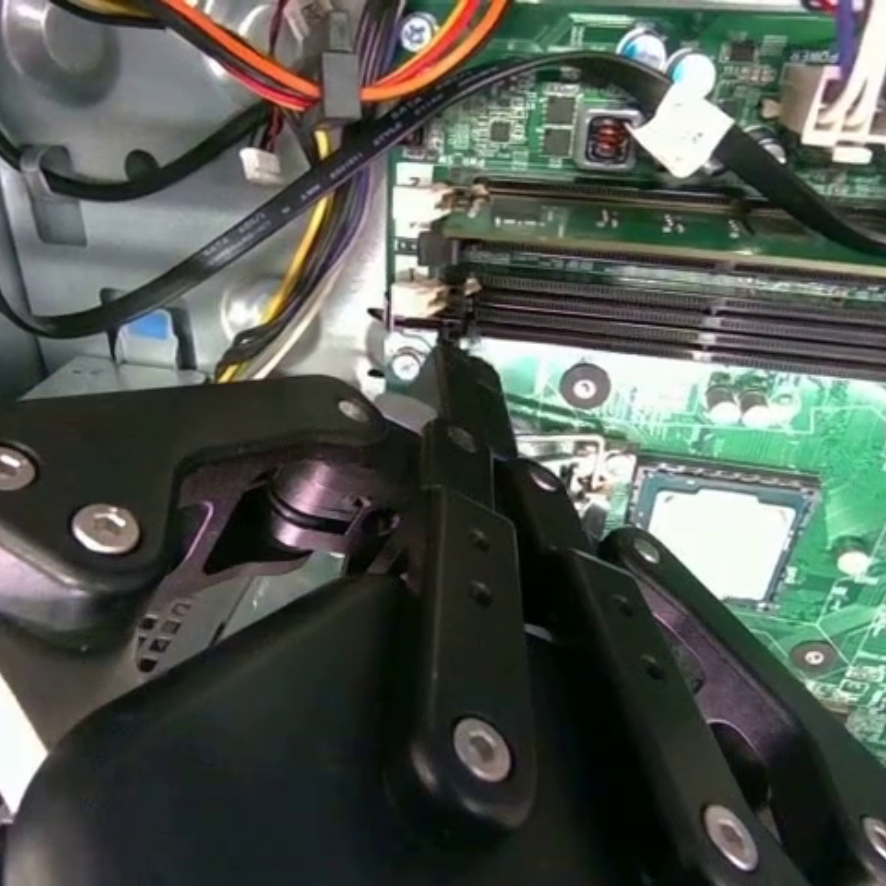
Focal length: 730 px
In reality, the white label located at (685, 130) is 1.3 centimeters wide.
